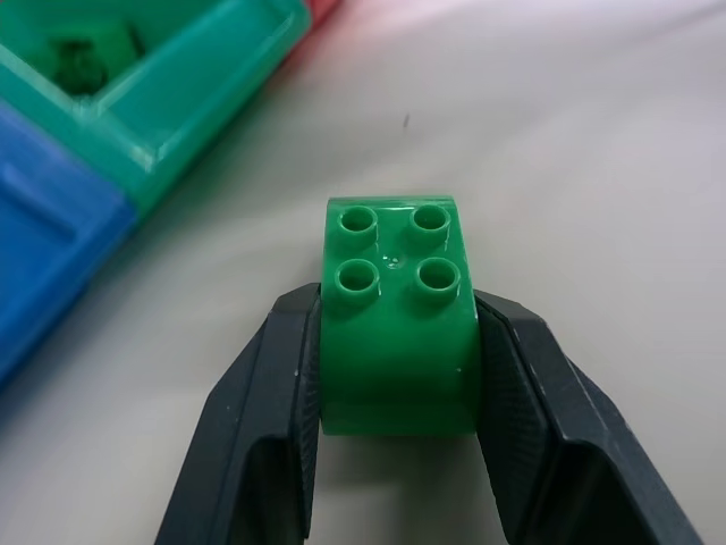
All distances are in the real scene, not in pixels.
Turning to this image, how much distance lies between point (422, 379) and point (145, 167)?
0.10 m

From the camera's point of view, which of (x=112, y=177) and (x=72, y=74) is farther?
(x=72, y=74)

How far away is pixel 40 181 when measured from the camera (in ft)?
0.37

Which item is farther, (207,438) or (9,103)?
(9,103)

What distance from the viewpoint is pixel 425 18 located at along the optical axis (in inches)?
10.46

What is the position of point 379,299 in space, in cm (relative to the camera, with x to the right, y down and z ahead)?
(0.3, 0.5, 9.1)

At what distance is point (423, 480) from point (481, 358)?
26 millimetres

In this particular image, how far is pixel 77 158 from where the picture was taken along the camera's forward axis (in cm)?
12.1

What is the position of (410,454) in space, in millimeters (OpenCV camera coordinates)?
(9, 35, 86)

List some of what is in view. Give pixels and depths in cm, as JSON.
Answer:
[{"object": "green studded block", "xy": [397, 330], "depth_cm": 8.7}]

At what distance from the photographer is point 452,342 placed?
8.5cm

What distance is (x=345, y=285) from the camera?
0.308ft

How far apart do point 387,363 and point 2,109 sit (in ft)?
0.38

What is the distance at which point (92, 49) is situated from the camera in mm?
197

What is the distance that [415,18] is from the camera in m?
0.27

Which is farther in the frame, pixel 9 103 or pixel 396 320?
pixel 9 103

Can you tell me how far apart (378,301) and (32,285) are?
0.09 meters

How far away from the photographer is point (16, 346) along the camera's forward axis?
103mm
